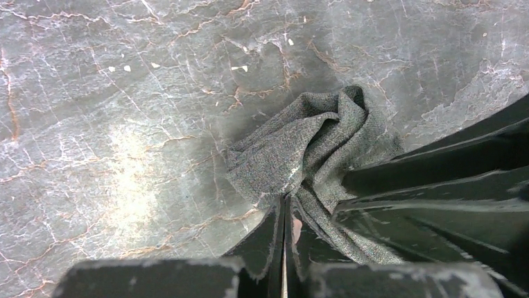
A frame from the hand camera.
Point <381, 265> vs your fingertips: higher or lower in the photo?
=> In the photo, point <381, 265> appears lower than the fingertips.
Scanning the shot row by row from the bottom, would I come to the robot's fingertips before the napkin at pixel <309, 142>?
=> Yes.
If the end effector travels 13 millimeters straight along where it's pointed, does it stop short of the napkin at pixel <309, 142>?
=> Yes
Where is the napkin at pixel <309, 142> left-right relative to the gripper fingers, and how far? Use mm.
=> Just about 13 millimeters right.
